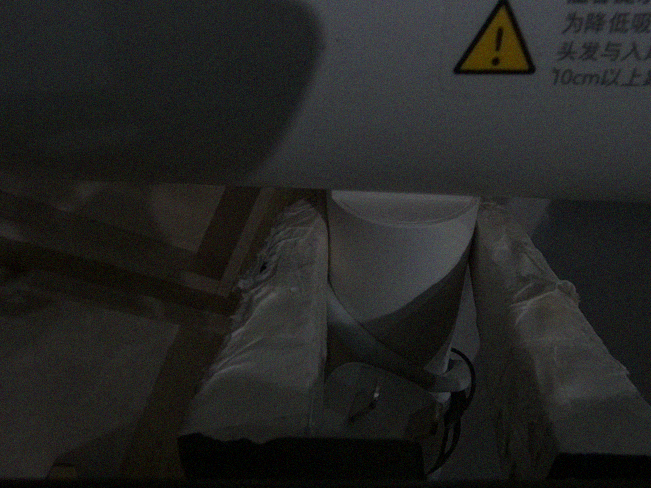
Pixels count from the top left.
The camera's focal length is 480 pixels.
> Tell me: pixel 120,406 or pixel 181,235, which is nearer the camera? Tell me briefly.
Looking at pixel 120,406 and pixel 181,235, the camera sits closer to pixel 181,235.
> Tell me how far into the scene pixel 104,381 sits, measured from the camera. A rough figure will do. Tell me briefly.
Relative to the camera, pixel 104,381 sits at a depth of 96 centimetres.
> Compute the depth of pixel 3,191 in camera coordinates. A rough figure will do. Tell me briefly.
Along the camera's viewing axis, pixel 3,191 is 54 centimetres out.
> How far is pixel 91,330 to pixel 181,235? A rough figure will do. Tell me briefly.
The distance from pixel 91,330 to pixel 181,235 is 39 centimetres.
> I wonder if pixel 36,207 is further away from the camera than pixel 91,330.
No
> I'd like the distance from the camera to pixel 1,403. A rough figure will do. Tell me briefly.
The depth of pixel 1,403 is 88 centimetres.
